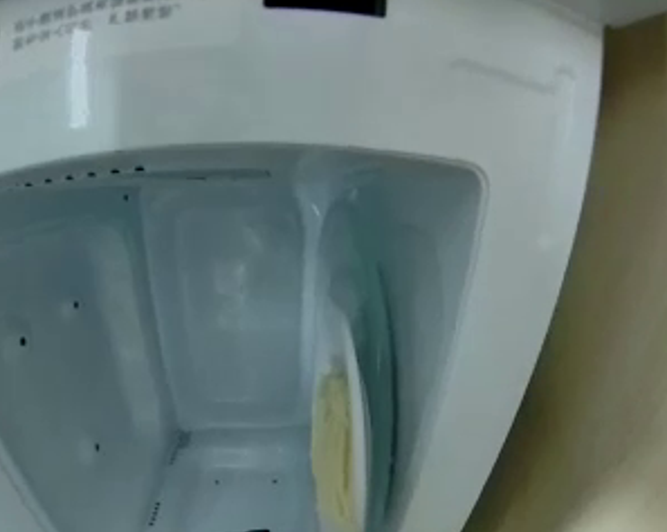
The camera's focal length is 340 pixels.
Distance of the point at (x=241, y=398) from the lens? I need it in meters.
Answer:
0.347
I'd like the distance from the camera to the point at (x=275, y=257). I need it in meters.
Answer:
0.319
Camera distance of the point at (x=245, y=344)? I need it in meters.
Answer:
0.335
Can you tell how far the point at (x=212, y=254) is from the camera? I need it in meters.
Answer:
0.307
Roughly how far is the point at (x=252, y=382) from the point at (x=212, y=254) in the actual scene? I need it in meters.
Answer:
0.145
How far apart, point to point, are the point at (x=275, y=257) and the point at (x=245, y=344)? I need it in meters.
Answer:
0.096
How far from the camera would you say the point at (x=288, y=349) is? I need it in meters.
Answer:
0.345
